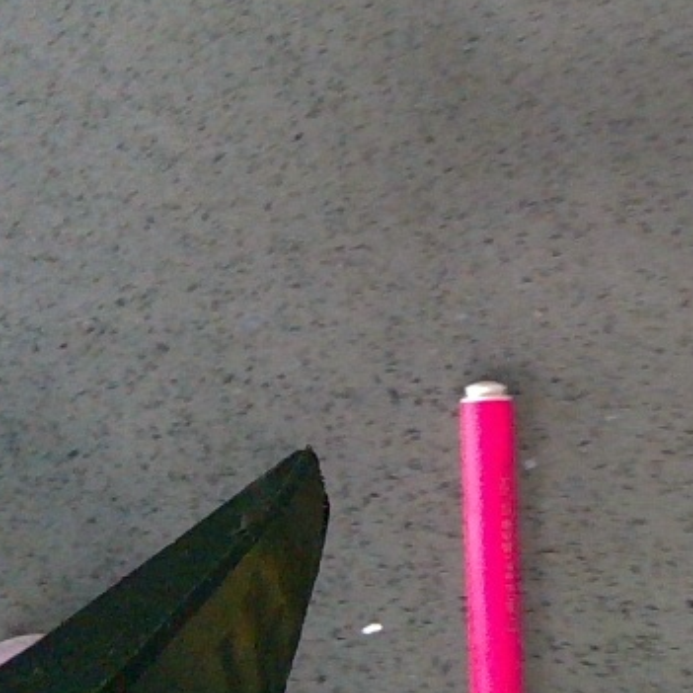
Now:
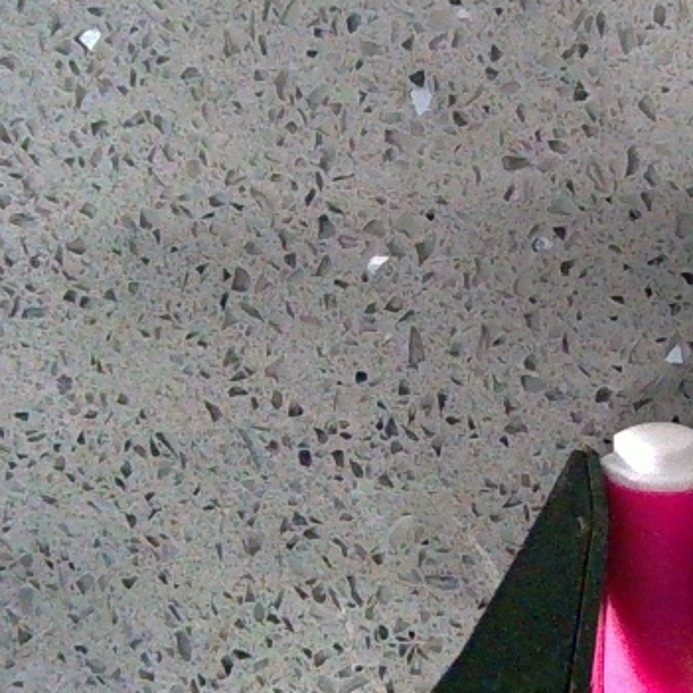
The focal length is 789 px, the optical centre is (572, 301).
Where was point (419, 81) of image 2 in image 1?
[487, 243]
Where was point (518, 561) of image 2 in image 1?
on the gripper
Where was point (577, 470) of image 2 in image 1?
on the gripper
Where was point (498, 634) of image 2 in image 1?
on the gripper
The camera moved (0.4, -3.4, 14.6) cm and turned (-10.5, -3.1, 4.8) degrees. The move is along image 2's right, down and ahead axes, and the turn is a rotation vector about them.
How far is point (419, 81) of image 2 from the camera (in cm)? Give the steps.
In image 1: (487, 243)
Lens distortion: small
Without the rotation = (487, 243) rotated by (10.5, 3.1, -4.8) degrees = (517, 101)
Shift in x = 517 - 419 = 98 px
Pixels from centre = 517 - 572 = -55 px
Depth = (focal length * move right - pixels from centre * move ahead) / shift = (789 * 0.4 - (-55) * 14.6) / 98 = (315.6 - (-803)) / 98 = 1118.6 / 98 = 11.4 cm
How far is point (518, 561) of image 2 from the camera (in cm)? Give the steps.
In image 1: it moves with the camera, so can't triangulate
Estimated depth ≈ 7.7 cm
